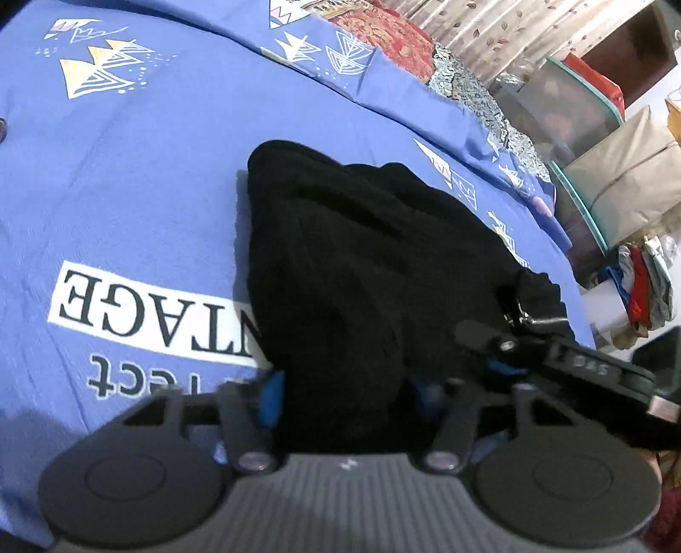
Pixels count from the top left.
Quick one: the metal clasp at (521, 317) or the blue printed bedsheet at (149, 170), which is farther out from the camera?

The metal clasp is further away.

Distance of pixel (597, 149) from the lens?

Estimated at 680 millimetres.

how far away is pixel (600, 305) from the camera in this shot

The depth is 660 millimetres.

Depth reading at pixel (525, 158)?

I'd say 772 millimetres.

I'd like the distance from the camera to pixel (516, 276).

Around 328 millimetres.

Tell me how much more distant pixel (264, 114) is than pixel (115, 152).

It's 118 millimetres deeper.

Camera distance of pixel (306, 250)?

Approximately 149 millimetres.

If you measured straight from the blue printed bedsheet at (149, 170) to the metal clasp at (521, 317) with a ruler, what would you get?

I'd say 346 millimetres.

